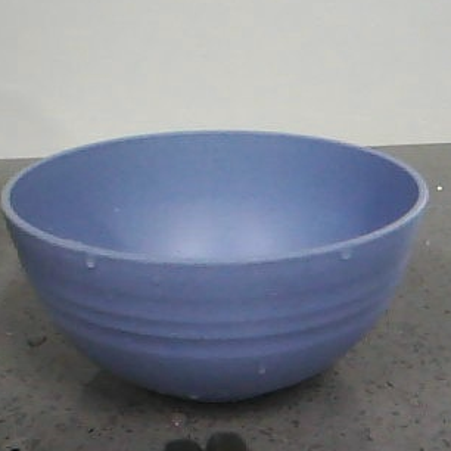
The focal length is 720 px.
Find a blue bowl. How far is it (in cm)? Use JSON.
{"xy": [215, 273], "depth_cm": 19.5}
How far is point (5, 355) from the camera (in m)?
0.296
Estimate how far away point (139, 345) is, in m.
0.218
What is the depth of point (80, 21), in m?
0.547
